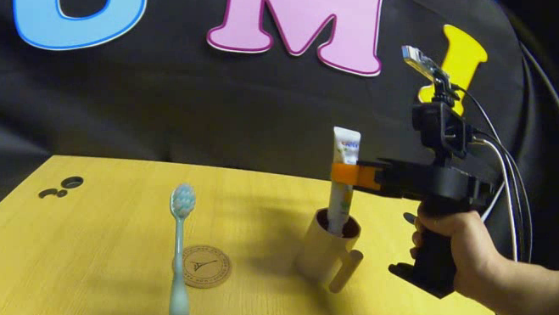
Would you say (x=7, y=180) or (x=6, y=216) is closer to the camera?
(x=6, y=216)

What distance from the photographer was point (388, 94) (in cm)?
60.3

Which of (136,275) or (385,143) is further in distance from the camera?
(385,143)

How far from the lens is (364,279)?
41.9 cm

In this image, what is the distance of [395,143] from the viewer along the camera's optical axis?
68.5 centimetres

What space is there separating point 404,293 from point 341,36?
554 millimetres

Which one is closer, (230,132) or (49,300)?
(49,300)

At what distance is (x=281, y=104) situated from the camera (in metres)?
0.58

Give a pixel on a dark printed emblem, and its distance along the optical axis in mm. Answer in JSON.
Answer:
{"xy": [206, 267], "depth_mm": 356}

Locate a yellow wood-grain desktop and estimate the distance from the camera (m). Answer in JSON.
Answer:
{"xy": [47, 282], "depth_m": 0.226}

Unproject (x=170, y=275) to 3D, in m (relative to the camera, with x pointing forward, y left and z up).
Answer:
(0.321, 0.146, -0.186)

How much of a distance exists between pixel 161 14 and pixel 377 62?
44.7 centimetres

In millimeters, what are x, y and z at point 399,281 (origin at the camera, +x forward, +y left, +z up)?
(434, -251, -235)

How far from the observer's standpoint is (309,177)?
71.2 centimetres

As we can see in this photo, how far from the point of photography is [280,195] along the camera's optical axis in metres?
0.62

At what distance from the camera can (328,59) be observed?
20.98 inches

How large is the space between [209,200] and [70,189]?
11.87 inches

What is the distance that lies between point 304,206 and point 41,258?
52.8cm

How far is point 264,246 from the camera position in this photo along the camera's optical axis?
1.439 ft
